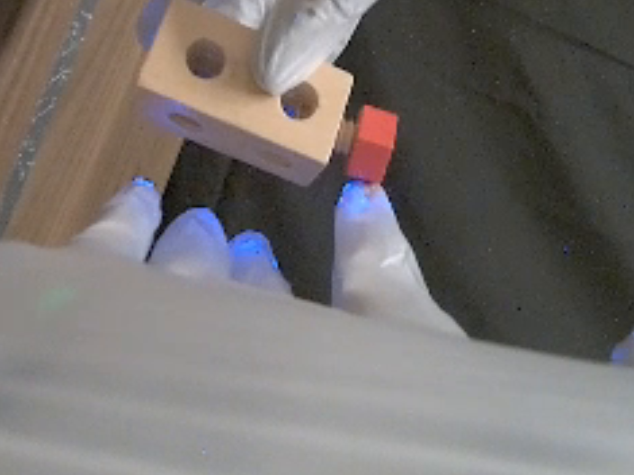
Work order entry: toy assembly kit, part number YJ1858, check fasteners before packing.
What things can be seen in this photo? Wooden block with holes, red-headed toy bolt, white-covered fingertips, dark cloth, wooden surface
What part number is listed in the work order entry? YJ1858
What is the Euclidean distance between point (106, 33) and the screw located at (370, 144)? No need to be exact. 11 inches
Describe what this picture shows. White-covered fingertips are around a light wooden block with holes and a red-headed bolt sticking out of one end, above a dark cloth and a wooden surface.
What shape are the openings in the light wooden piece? The openings are round.
